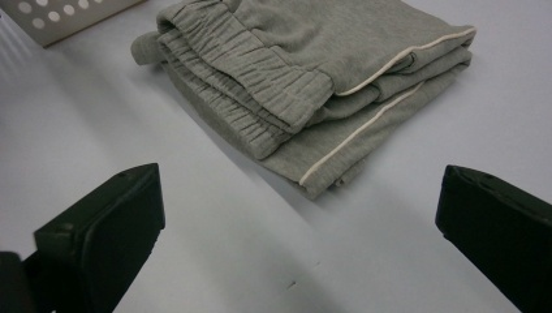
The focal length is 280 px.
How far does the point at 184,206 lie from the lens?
0.18 meters

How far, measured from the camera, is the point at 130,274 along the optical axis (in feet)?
0.23

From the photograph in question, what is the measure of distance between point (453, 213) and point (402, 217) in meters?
0.09

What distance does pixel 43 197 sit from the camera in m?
0.19

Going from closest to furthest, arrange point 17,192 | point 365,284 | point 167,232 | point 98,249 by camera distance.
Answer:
point 98,249, point 365,284, point 167,232, point 17,192

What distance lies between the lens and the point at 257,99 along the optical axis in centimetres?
18.1

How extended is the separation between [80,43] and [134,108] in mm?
126

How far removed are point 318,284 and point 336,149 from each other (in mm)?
79

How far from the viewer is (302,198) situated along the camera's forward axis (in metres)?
0.18

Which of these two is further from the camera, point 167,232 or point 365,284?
point 167,232

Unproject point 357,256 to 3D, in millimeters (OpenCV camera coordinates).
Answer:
(46, 57, 160)

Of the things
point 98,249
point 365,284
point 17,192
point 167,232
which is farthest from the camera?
point 17,192

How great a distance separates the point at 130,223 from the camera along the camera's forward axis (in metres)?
0.07

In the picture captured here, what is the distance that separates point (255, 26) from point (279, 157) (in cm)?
10.6

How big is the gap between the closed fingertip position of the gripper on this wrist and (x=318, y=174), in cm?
5.7

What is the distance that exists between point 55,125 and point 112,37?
0.12 metres

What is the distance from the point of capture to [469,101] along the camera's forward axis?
215mm

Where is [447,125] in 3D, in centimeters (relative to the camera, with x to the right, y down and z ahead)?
(12.4, -2.2, 20.4)

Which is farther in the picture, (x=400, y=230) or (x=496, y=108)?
(x=496, y=108)

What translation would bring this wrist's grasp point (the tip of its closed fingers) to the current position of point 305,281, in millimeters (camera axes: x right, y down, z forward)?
(7, 62, 43)

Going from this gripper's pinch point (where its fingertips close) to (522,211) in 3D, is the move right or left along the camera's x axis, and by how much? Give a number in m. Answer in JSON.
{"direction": "right", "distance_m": 0.048}

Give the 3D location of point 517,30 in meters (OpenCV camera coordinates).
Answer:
(0.219, -0.113, 0.255)

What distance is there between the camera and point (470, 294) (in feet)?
0.48

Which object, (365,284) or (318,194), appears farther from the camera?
(318,194)

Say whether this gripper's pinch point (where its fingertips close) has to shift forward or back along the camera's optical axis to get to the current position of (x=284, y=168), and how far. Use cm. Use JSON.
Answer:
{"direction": "forward", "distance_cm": 6.6}

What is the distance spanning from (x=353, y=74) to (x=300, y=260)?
119mm

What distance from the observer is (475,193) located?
76 mm
